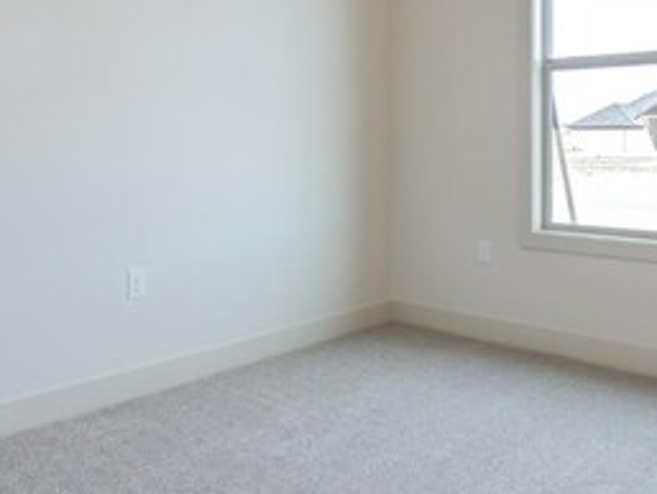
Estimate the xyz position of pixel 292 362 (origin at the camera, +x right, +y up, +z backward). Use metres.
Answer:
(-0.16, -0.53, -3.80)

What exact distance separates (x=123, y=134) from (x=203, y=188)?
470 millimetres

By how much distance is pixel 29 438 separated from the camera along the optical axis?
2.98 m

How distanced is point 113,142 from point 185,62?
0.50 meters

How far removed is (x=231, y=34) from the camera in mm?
3559

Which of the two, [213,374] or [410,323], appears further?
[410,323]

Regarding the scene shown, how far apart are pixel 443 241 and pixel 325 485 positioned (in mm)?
2014

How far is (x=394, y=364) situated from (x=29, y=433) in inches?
62.4

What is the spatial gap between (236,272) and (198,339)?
14.0 inches

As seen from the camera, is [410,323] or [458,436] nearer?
[458,436]

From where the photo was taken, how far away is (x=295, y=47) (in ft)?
12.6

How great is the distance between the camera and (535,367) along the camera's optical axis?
3630mm

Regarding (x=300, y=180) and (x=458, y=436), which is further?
(x=300, y=180)

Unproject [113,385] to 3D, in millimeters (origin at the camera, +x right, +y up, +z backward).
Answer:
(-870, -547, -3314)

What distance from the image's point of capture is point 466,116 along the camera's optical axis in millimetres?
4053

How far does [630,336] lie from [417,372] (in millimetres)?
997

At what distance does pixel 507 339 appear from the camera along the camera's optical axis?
401 centimetres

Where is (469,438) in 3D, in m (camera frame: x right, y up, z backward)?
(0.52, -0.68, -2.85)

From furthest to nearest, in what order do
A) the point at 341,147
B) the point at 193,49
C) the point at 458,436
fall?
the point at 341,147 → the point at 193,49 → the point at 458,436

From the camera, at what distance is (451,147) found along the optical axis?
13.6 feet

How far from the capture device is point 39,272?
3.06m

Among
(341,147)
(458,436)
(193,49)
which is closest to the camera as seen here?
(458,436)

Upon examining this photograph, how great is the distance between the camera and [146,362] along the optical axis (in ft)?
11.2
